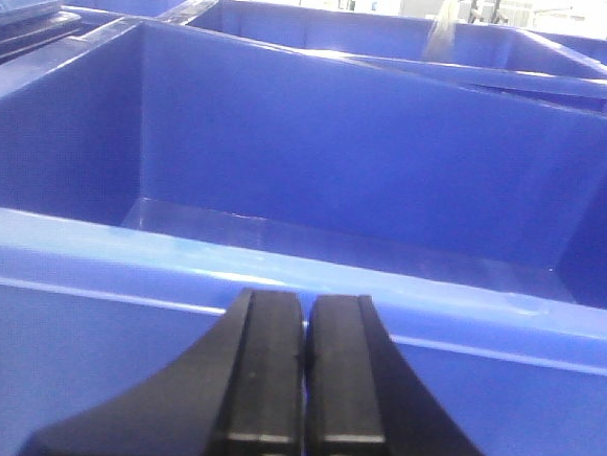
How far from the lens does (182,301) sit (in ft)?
0.38

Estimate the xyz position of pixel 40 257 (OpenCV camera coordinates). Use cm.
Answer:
(-5.7, 0.6, 11.3)

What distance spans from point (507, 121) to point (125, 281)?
424 millimetres

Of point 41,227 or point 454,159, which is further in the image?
point 454,159

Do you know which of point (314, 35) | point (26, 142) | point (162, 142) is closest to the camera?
point (26, 142)

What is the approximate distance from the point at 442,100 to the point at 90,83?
288mm

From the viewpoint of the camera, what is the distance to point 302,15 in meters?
0.74

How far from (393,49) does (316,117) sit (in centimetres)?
51.0

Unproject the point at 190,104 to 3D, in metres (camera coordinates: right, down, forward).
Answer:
(-0.098, -0.107, 0.442)

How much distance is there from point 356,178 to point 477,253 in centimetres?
14.7

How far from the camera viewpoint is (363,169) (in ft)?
1.56

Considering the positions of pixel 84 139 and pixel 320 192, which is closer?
pixel 84 139

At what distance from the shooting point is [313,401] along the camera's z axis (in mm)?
83

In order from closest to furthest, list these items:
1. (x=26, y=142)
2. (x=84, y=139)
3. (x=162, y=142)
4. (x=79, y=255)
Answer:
(x=79, y=255), (x=26, y=142), (x=84, y=139), (x=162, y=142)

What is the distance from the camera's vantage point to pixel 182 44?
418 millimetres

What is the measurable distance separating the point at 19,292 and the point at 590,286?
0.51 m

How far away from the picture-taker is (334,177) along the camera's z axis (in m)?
0.48

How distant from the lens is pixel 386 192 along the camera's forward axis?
1.595 ft

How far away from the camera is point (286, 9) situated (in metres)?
0.73

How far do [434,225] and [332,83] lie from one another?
0.559 feet

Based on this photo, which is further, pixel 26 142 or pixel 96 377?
pixel 26 142

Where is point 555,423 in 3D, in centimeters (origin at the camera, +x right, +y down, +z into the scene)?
(6.8, 5.3, 14.5)

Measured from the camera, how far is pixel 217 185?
0.48m
